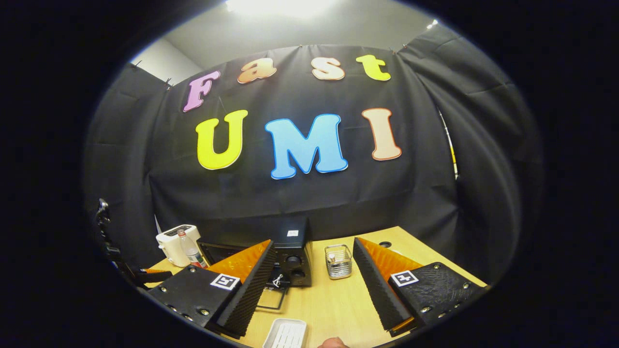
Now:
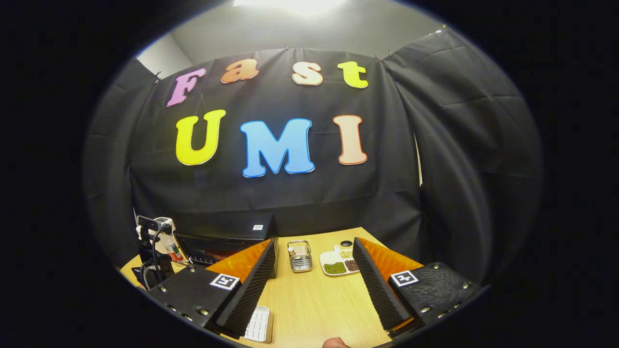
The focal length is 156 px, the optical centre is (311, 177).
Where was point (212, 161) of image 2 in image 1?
[237, 163]
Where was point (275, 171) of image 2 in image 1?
[306, 171]
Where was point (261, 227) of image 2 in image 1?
[296, 233]
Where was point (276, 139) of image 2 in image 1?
[305, 137]
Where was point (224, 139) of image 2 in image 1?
[248, 141]
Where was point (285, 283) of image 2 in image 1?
[322, 291]
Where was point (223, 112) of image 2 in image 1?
[245, 112]
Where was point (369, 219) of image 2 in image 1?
[406, 217]
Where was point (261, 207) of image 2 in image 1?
[293, 210]
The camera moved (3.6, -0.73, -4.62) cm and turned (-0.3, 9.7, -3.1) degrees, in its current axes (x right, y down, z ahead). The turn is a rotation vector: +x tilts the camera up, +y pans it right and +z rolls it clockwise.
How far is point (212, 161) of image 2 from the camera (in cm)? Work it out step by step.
In image 1: (237, 163)
Lens distortion: too large to triangulate
Depth by eye ≈ 63.7 cm
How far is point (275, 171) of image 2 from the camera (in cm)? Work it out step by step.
In image 1: (306, 171)
Lens distortion: small
Corrected for the turn = (306, 171) rotated by (0.3, -9.7, 3.1) degrees = (280, 169)
Disparity in x = 280 - 275 = 5 px, too small to triangulate
Depth by eye ≈ 69.0 cm
